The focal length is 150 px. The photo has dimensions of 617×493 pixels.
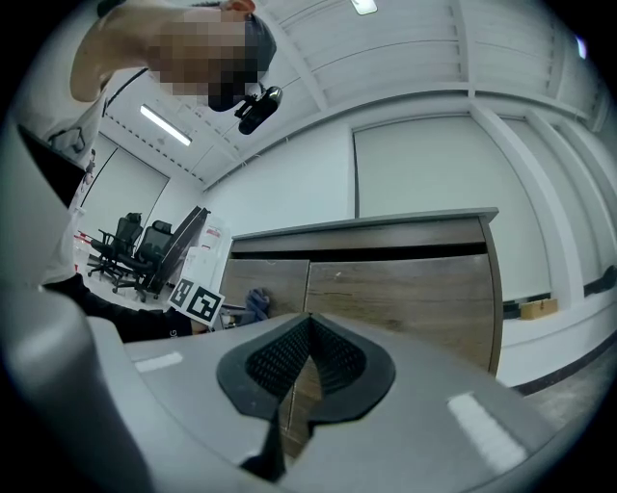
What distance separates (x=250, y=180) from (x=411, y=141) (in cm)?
212.7

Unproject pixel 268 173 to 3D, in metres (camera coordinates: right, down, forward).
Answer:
(-0.596, -0.912, 1.789)

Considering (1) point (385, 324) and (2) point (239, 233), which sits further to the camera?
(2) point (239, 233)

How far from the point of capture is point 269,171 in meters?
1.797

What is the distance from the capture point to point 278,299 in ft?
1.133

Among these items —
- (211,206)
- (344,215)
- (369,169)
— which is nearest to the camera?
(344,215)

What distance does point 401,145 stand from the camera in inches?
45.03

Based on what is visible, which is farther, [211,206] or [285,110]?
[211,206]

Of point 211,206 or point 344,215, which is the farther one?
point 211,206

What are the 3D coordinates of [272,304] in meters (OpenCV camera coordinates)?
(-0.105, 0.162, 0.348)

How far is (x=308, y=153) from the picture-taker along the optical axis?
5.037 feet

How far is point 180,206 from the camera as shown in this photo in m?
2.738

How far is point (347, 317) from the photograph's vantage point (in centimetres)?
25.2

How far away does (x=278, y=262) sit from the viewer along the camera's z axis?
39.2 centimetres

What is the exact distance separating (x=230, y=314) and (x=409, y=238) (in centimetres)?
39.4

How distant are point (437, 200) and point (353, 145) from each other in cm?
108.2

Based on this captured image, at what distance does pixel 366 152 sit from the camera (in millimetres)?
1317

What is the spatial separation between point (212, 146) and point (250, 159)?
86.8 centimetres

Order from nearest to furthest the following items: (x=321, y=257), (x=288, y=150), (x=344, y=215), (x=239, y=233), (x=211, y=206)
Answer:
(x=321, y=257) < (x=344, y=215) < (x=239, y=233) < (x=288, y=150) < (x=211, y=206)

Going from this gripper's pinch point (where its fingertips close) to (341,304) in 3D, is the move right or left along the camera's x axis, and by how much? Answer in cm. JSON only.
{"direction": "right", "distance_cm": 6.3}

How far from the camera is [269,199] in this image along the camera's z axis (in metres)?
1.522

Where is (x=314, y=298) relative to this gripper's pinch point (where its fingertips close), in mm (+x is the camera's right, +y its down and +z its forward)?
(10, 68, 194)

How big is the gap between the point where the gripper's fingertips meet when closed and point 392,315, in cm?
19.4

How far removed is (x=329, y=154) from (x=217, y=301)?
1.544 metres

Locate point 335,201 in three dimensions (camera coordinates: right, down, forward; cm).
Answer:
(17.5, -30.9, 108.0)

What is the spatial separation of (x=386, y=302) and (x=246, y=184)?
2.344 meters

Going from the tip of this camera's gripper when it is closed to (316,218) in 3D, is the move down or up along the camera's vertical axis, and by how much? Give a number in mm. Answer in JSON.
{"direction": "up", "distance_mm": 238}
